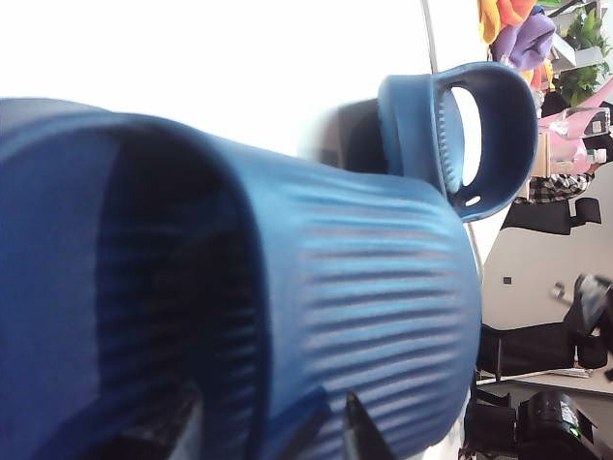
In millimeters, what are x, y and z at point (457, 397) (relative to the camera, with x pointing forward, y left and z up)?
(133, -46, -51)

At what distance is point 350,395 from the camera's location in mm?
94

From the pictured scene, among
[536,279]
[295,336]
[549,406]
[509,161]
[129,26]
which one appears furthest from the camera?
[536,279]

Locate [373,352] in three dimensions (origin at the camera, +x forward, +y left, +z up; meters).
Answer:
(0.108, -0.017, -0.030)

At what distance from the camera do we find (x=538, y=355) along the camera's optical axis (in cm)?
201.1

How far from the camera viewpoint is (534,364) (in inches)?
80.19

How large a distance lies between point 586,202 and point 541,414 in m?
2.412

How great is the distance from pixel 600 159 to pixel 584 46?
31.7 centimetres

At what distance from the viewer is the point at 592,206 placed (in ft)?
8.172

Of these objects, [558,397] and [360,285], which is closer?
[360,285]

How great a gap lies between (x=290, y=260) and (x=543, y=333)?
87.65 inches

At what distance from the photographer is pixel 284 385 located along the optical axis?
8.8 cm

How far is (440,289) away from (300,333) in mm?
56

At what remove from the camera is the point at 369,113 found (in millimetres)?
287

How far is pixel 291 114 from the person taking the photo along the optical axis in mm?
205

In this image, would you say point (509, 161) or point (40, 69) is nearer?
point (40, 69)

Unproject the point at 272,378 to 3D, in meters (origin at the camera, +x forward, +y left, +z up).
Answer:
(0.086, 0.007, -0.029)

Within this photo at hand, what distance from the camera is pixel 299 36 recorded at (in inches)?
8.41

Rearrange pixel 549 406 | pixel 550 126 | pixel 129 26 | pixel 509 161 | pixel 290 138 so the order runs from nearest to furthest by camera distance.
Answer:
pixel 129 26
pixel 290 138
pixel 509 161
pixel 549 406
pixel 550 126

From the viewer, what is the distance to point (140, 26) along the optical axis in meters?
0.131

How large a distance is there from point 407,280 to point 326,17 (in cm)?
17.7

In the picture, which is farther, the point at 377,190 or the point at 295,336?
the point at 377,190

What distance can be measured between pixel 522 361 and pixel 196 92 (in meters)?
2.263
